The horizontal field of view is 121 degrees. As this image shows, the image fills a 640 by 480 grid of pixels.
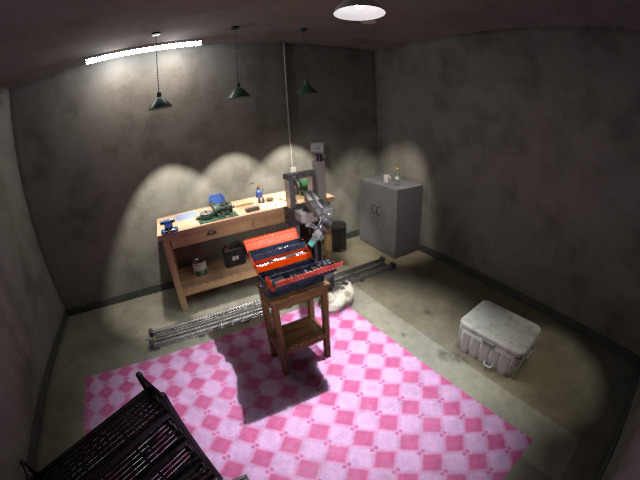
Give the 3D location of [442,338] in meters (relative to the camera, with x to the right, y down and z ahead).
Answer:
(1.047, 0.842, 2.349)

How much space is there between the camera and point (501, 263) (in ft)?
9.24

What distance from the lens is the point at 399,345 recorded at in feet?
7.66

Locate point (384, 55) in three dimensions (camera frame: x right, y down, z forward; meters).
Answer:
(0.863, -2.470, 3.469)

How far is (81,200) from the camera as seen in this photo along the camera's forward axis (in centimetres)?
248.6

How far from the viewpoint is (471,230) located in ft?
10.16

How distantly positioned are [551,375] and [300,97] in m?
3.83

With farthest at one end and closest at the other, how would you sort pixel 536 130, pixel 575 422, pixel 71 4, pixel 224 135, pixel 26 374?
pixel 224 135
pixel 536 130
pixel 26 374
pixel 575 422
pixel 71 4

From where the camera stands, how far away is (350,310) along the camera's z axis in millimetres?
2832

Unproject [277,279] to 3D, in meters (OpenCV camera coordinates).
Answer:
(-0.249, 0.231, 1.749)

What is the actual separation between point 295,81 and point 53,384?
411.0cm

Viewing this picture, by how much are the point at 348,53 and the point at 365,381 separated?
12.311 feet

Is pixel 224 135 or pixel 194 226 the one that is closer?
pixel 194 226

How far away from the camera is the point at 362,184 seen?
12.952ft

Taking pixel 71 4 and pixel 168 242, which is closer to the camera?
pixel 71 4

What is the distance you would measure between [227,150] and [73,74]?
1982mm

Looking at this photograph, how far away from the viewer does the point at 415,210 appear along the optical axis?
3.65 m

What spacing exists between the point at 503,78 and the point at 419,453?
313.5 cm

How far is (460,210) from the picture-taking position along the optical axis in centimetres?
317.3

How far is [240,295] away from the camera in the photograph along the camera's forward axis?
3158mm

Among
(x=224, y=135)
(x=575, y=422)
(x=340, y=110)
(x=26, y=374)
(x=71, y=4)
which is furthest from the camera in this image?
(x=340, y=110)

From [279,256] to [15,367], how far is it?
93.74 inches
